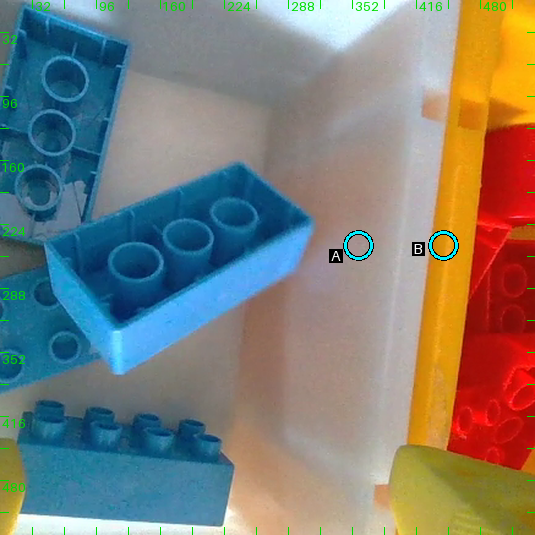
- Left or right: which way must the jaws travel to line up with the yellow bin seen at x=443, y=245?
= right
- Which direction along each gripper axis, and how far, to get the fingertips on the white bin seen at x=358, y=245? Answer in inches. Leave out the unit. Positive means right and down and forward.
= [1.5, -1.2, 1.7]
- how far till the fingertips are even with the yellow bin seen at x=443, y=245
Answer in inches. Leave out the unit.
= 1.3
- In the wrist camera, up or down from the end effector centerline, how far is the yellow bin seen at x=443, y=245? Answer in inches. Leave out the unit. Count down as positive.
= -1.3
